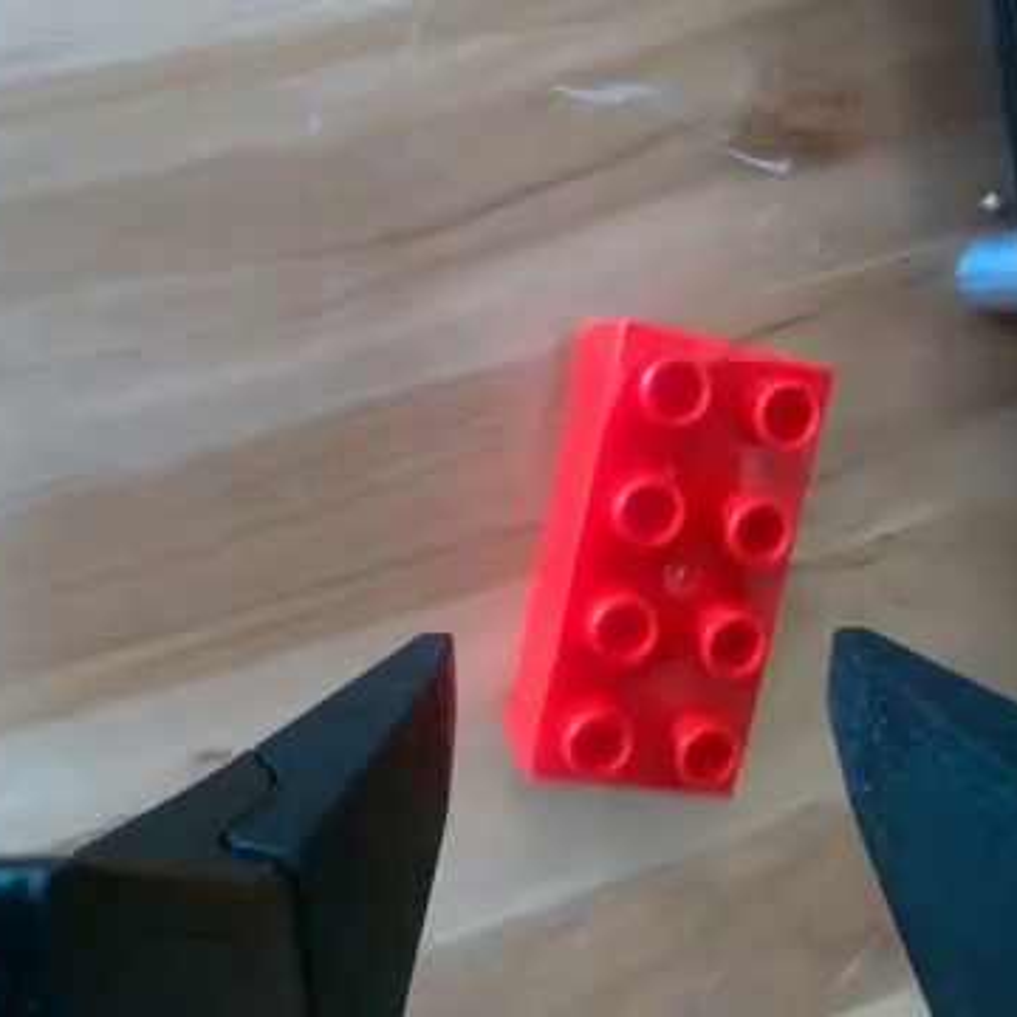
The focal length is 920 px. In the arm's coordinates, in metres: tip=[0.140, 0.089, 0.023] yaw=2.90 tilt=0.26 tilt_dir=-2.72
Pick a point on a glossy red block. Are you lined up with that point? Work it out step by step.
Glossy red block: at (696, 422)
Going straight down, the gripper lands at: (611, 613)
Error right in the picture ≈ 0.012 m
Error up in the picture ≈ 0.027 m
Picture right, in the arm's axes = (cos(yaw), sin(yaw)) = (cos(2.90), sin(2.90)) = (-0.971, 0.239)
Picture up, in the arm's axes = (-sin(yaw), cos(yaw)) = (-0.239, -0.971)
Move = error right × picture right + error up × picture up = 0.012 × (-0.971, 0.239) + 0.027 × (-0.239, -0.971) = (-0.018, -0.023) m
New position = tip + move = (0.140, 0.089) + (-0.018, -0.023) = (0.122, 0.066) m
Distance to move = √((-0.018)² + (-0.023)²) = 0.029 m
Lined up (within 0.02 m)? 0.029 ≥ 0.02, so no
